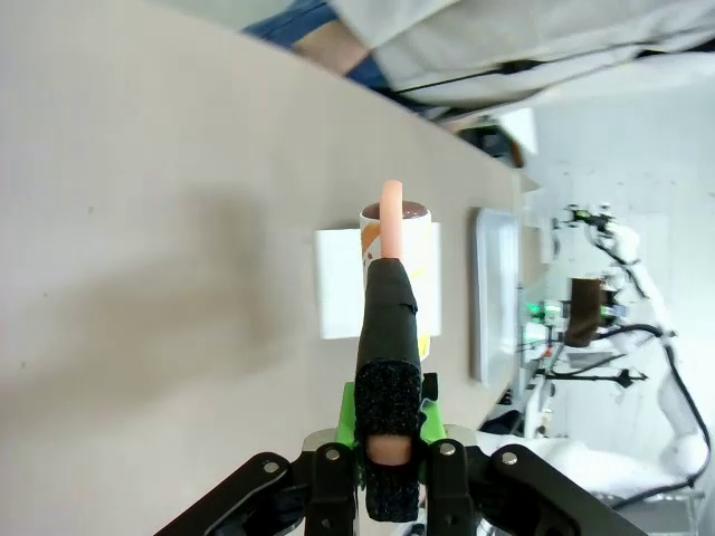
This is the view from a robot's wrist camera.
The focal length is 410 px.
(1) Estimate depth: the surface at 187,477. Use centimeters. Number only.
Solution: 25.0
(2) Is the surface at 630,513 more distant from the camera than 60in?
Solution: no
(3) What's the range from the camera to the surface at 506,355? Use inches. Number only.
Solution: 37.0
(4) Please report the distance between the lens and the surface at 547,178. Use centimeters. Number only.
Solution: 351.1
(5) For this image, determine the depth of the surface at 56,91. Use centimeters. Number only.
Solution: 16.9
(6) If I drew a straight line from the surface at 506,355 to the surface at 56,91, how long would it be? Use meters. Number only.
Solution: 0.989
